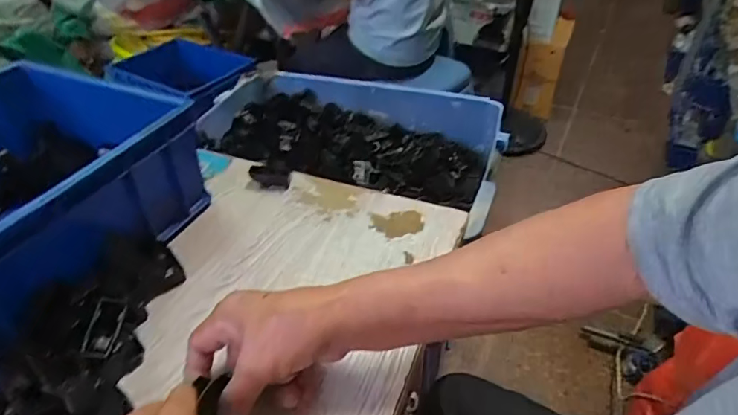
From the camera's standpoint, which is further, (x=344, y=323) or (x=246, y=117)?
(x=246, y=117)

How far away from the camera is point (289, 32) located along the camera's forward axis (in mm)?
1178

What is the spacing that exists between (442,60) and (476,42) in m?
0.654

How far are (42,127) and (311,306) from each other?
1.390 ft

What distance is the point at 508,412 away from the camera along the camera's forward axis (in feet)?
2.047

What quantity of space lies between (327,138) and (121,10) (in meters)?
1.200

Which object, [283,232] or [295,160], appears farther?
[295,160]

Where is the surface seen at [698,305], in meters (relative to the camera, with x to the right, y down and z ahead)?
(0.198, 0.059, 0.289)

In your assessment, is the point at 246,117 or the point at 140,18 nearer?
the point at 246,117

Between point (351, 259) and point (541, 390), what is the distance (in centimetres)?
96.1

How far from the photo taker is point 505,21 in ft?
6.610

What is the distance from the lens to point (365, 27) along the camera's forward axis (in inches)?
51.39

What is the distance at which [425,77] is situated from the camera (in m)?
1.595

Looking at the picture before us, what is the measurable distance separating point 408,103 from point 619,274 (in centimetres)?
63.0

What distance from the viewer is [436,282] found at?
33.5cm

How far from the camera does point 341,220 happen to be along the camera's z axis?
1.748ft

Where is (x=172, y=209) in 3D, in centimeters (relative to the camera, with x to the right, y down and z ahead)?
(-20.2, 0.2, 49.2)

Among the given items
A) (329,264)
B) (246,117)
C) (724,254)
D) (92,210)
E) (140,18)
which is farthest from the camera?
(140,18)

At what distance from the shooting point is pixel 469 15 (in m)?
1.950

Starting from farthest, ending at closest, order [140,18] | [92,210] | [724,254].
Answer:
[140,18], [92,210], [724,254]

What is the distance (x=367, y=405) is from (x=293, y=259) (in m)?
0.176

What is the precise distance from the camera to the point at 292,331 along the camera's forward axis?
0.326 meters

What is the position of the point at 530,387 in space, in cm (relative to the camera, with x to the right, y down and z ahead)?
(41.6, 46.3, 123.3)
